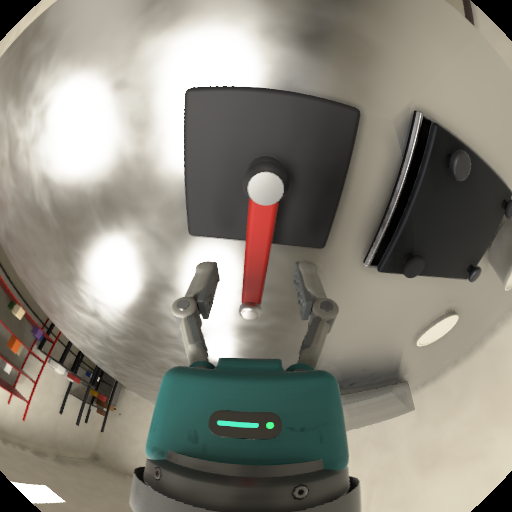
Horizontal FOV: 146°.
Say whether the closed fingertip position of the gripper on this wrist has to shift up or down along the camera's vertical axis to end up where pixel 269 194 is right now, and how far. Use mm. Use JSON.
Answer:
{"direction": "up", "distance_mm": 41}

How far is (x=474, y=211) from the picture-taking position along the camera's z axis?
10.2cm

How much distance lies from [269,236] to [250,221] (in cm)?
1.3

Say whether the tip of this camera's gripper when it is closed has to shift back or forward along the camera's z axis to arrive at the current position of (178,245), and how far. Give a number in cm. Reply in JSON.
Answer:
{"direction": "forward", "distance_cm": 4.8}

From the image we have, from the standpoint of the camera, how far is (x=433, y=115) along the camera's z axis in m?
0.082

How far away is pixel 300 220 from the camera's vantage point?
12.6 centimetres

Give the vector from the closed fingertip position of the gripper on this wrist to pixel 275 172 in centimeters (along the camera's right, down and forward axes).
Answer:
(0.8, -5.0, -3.7)

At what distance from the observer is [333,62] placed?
3.00 inches

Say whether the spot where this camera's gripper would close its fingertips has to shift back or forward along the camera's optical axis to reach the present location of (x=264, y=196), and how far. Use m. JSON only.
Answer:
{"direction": "back", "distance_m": 0.032}

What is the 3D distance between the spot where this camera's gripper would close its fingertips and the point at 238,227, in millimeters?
37

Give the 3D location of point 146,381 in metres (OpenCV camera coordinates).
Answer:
(-0.369, 0.423, 0.515)

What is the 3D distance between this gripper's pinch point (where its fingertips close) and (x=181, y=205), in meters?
0.081

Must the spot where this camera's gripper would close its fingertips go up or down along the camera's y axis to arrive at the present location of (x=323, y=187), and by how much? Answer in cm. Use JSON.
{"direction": "up", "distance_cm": 5.5}

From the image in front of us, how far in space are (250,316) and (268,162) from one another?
0.324ft

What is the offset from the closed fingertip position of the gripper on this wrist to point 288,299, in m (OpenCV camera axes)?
(0.034, 0.031, 0.085)

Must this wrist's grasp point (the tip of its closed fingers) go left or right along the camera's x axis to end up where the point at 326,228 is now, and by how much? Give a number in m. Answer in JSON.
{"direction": "right", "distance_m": 0.047}

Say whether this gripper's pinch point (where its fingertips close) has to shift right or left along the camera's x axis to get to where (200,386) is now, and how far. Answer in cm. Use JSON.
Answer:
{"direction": "left", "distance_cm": 1.6}

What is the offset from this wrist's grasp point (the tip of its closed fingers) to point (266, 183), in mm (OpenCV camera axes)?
(5, -45, -35)

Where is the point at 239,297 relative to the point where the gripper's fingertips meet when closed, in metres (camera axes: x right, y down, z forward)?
(-0.017, 0.029, 0.085)
